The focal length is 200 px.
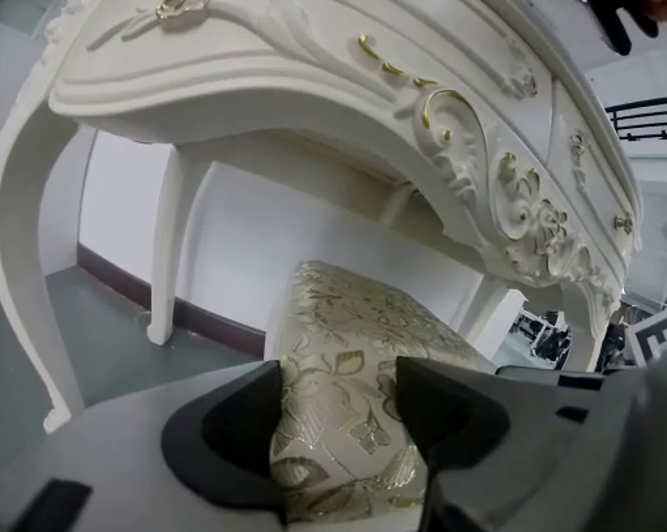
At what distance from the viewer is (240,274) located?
55.2 centimetres

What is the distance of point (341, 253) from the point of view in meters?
0.561

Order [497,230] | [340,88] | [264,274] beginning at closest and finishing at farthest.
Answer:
[340,88] < [497,230] < [264,274]

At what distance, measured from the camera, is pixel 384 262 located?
57.8cm

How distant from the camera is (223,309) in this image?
1.891 feet

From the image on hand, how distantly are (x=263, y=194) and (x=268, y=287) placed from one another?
0.871 feet

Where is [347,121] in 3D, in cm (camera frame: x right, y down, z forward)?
(0.7, -7.1, 8.4)

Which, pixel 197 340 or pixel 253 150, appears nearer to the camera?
pixel 253 150

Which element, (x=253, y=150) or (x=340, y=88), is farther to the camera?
(x=253, y=150)

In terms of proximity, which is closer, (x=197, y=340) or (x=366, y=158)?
(x=366, y=158)

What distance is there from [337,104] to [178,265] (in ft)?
1.814

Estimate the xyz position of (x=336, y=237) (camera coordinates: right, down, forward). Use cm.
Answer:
(0.7, -7.9, 54.8)

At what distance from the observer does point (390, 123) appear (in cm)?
8.1

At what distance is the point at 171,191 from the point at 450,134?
50.2 cm

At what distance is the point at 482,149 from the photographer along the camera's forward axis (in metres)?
0.088

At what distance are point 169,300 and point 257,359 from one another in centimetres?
33.4

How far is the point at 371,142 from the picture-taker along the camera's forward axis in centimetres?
9.3

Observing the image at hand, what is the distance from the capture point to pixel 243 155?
364 millimetres

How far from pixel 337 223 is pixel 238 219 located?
276 mm

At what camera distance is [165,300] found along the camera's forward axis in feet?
1.408

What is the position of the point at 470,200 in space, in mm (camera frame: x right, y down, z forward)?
(80, -39, 99)

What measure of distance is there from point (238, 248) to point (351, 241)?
0.324m

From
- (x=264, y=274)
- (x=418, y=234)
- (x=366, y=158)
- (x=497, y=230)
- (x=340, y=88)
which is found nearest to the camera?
(x=340, y=88)
